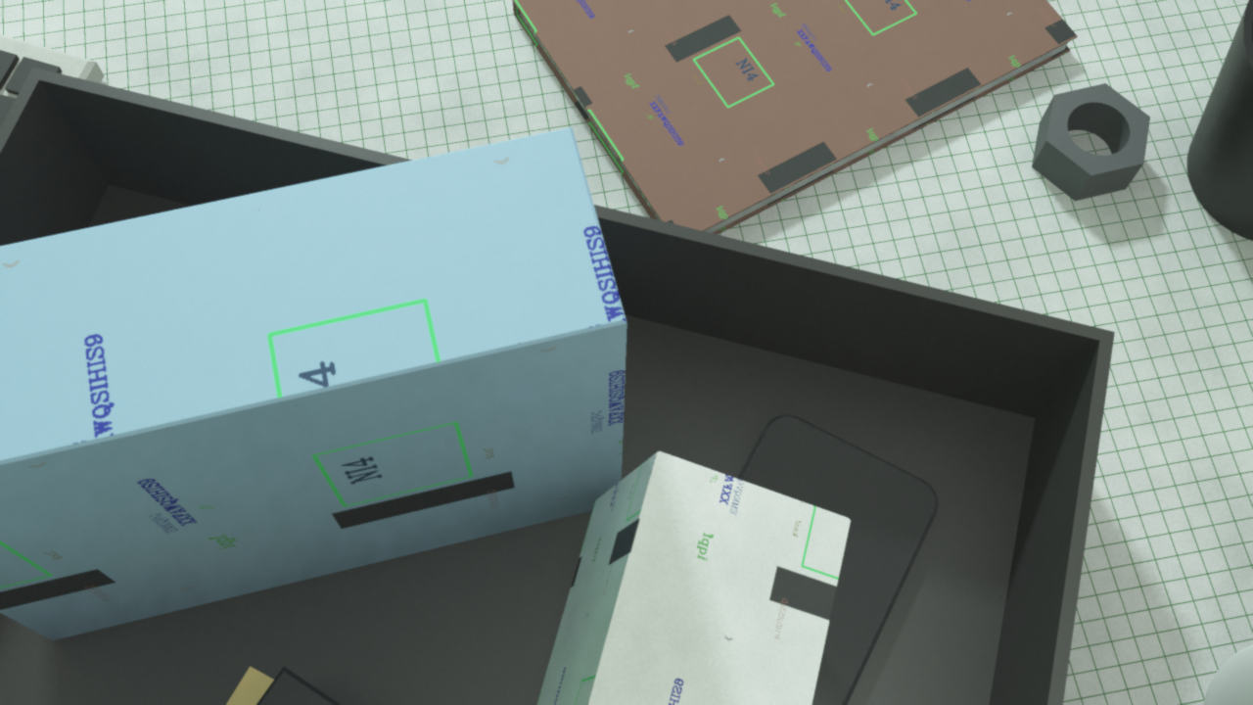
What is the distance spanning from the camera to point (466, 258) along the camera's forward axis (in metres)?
0.350

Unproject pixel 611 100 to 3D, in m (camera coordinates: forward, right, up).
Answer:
(0.549, -0.006, 0.102)

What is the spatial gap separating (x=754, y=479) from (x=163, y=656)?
21.4 cm

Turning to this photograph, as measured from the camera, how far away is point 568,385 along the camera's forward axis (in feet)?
1.222

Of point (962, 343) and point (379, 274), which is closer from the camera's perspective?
point (379, 274)

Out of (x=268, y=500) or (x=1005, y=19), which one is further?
(x=1005, y=19)

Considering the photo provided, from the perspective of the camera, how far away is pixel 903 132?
1.821 ft

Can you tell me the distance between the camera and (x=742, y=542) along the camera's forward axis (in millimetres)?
397

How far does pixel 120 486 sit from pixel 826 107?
0.317 meters

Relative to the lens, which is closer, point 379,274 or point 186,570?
point 379,274

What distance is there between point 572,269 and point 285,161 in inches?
6.83

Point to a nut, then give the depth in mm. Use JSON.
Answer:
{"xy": [1099, 120], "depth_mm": 550}

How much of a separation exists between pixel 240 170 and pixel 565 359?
199 millimetres

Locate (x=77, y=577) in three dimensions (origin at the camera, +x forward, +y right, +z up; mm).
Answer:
(414, -168, -69)

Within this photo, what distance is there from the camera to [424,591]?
1.561 feet

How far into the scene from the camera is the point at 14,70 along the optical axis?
546mm

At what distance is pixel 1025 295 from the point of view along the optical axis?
0.528 meters

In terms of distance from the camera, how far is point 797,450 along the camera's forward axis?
49.0 cm
